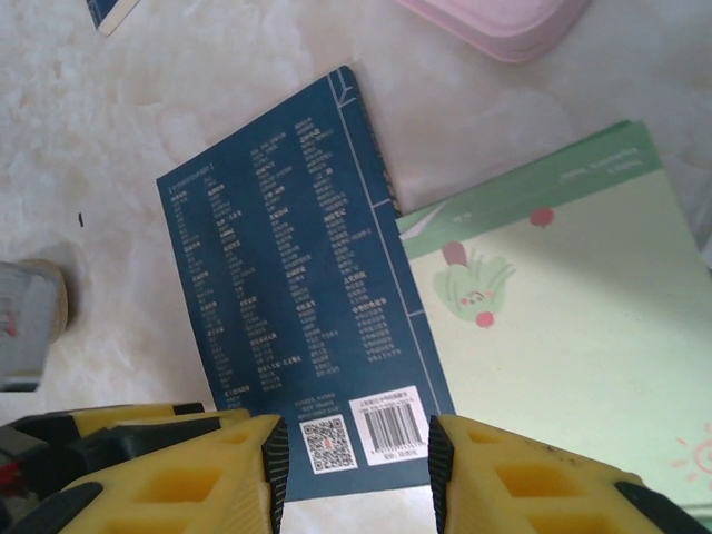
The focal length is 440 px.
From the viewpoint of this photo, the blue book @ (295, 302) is 21.2 cm away.
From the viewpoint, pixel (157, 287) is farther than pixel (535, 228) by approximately 10.1 cm.
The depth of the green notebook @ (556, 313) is 16.3 cm.
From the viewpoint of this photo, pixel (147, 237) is 27.1 cm away.
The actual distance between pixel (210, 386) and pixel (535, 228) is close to 18.1 cm.
